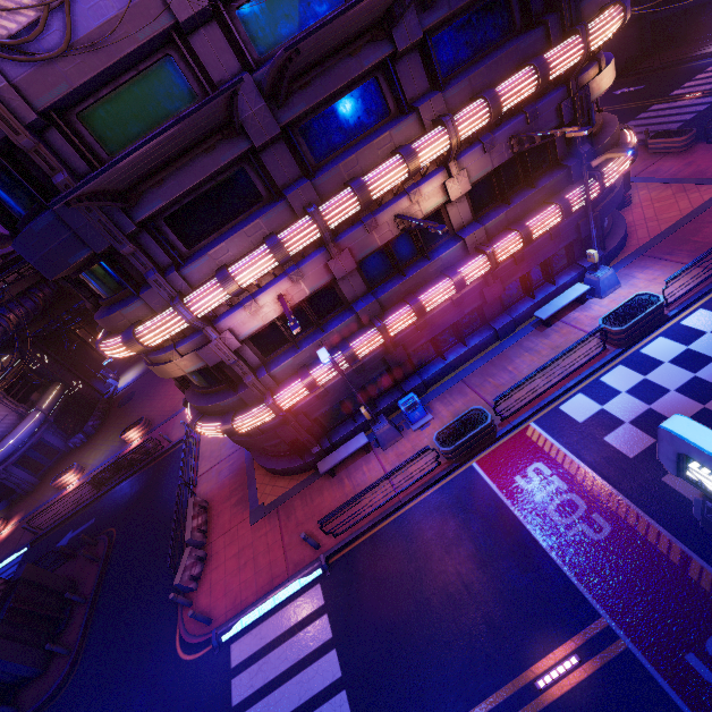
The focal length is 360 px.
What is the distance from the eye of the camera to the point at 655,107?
88.1 ft

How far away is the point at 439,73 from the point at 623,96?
103 feet

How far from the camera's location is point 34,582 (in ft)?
57.2

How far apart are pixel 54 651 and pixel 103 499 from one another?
10.3m

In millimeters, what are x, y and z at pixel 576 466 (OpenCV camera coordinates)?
(6993, 3512, 11486)

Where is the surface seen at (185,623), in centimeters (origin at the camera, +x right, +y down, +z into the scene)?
(-664, 1038, 1408)

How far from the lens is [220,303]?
38.0 feet

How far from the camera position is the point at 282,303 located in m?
11.9

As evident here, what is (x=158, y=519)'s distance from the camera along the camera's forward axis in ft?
65.5

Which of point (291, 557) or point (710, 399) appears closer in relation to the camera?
point (710, 399)

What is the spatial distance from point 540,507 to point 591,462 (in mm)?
2188

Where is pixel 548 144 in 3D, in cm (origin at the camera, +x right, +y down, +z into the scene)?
(747, -822, 1412)

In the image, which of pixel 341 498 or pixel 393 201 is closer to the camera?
pixel 393 201

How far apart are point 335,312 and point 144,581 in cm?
1557

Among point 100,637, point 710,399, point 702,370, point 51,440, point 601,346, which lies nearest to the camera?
point 710,399

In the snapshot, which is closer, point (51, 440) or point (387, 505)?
point (387, 505)

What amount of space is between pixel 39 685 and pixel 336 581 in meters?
14.4

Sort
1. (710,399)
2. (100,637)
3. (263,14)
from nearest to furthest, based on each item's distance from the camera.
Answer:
(263,14) < (710,399) < (100,637)

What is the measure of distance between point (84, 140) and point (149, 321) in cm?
503

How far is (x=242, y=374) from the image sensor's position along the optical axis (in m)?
13.4

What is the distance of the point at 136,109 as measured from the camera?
32.7ft

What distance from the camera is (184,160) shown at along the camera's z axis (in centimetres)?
997

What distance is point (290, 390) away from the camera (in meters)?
13.6
